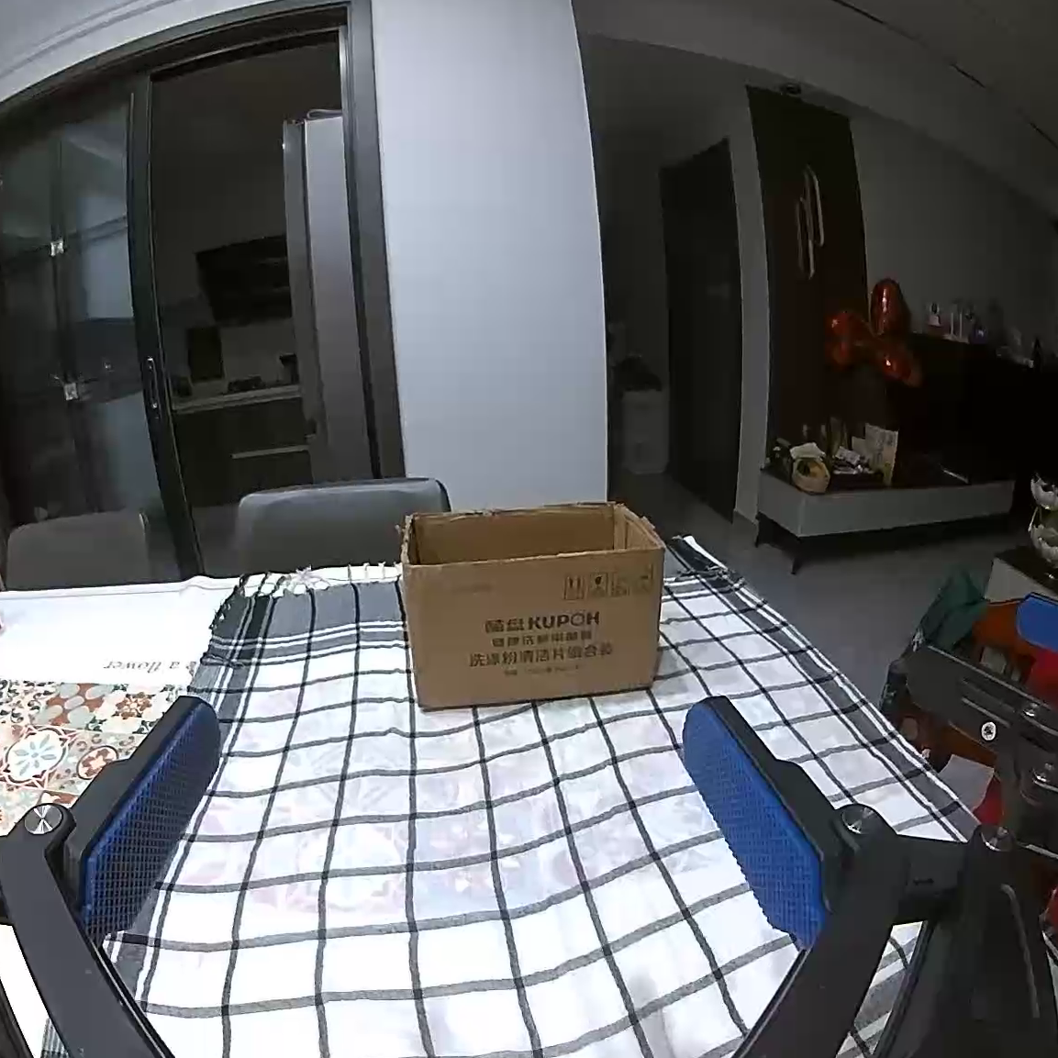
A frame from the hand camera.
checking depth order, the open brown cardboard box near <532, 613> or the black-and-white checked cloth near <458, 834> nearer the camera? black-and-white checked cloth
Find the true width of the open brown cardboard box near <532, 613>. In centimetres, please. 23.0
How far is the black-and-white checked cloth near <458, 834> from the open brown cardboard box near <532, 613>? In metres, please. 0.199
